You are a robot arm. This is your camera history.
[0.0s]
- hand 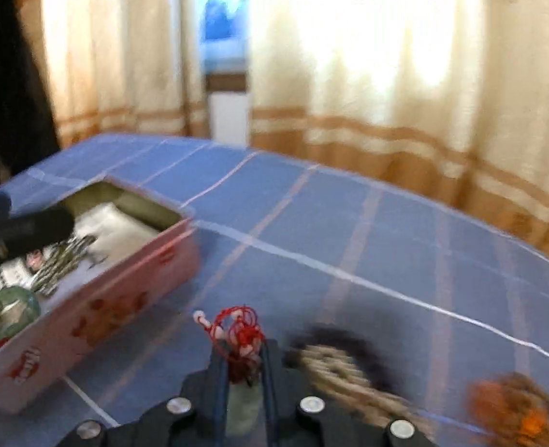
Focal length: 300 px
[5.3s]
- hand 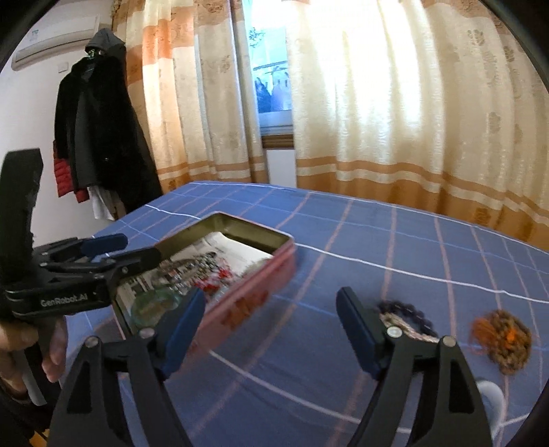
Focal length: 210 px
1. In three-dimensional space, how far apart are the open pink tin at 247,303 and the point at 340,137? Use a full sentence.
The actual distance between the open pink tin at 247,303 and the point at 340,137 is close to 610 mm.
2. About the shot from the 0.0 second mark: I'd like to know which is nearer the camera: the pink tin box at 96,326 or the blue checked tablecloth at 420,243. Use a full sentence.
Comparing the pink tin box at 96,326 and the blue checked tablecloth at 420,243, the smaller distance from the camera belongs to the pink tin box.
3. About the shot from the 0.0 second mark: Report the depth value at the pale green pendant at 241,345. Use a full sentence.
In camera coordinates, the pale green pendant at 241,345 has a depth of 102 mm.
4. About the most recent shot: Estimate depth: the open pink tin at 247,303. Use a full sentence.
The range from the camera to the open pink tin at 247,303 is 187 mm.
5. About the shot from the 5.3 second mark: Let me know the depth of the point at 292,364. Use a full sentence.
From where the picture was taken, the point at 292,364 is about 150 mm away.
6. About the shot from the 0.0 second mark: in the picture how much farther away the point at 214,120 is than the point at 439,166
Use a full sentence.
Seen from the camera, the point at 214,120 lies further off than the point at 439,166 by about 278 mm.
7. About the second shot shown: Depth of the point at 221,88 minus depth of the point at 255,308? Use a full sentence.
With the point at 255,308 set to zero depth, the point at 221,88 sits at 477 mm.
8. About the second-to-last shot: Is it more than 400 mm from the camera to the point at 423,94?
Yes.
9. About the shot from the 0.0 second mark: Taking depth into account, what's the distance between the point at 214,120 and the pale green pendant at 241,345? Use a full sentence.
The straight-line distance between the point at 214,120 and the pale green pendant at 241,345 is 903 mm.
